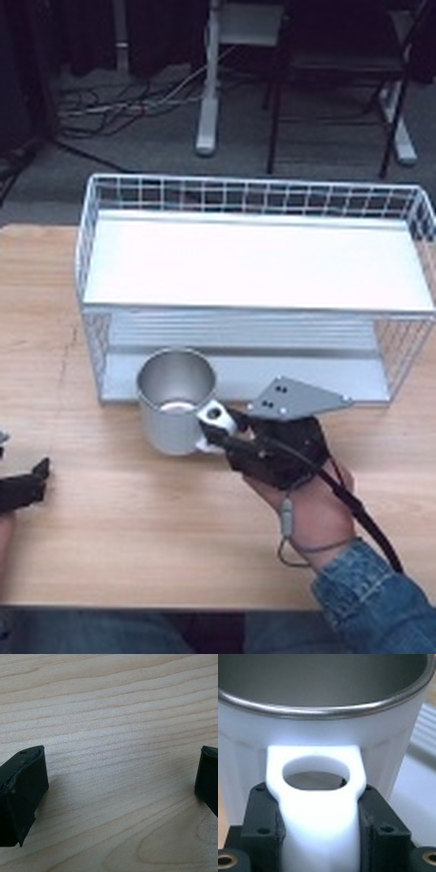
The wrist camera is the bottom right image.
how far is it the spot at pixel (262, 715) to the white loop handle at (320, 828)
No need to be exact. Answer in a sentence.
As the crow flies, the spot at pixel (262, 715) to the white loop handle at (320, 828) is 32 millimeters.
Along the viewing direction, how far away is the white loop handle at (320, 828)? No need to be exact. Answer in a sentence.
The depth of the white loop handle at (320, 828) is 70 millimeters.
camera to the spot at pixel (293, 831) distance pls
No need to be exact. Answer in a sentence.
Measured from the camera, the spot at pixel (293, 831) is 70 millimeters away.
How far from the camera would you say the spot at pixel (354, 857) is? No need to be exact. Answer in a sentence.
The spot at pixel (354, 857) appears at a camera distance of 72 millimeters.
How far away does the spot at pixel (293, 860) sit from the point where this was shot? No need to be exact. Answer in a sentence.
From the lens, the spot at pixel (293, 860) is about 70 millimeters away.
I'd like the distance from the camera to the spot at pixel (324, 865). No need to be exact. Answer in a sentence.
In this image, the depth of the spot at pixel (324, 865) is roughly 70 millimeters.
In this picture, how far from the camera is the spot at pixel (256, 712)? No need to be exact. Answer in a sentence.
The distance between the lens and the spot at pixel (256, 712) is 81 millimeters.
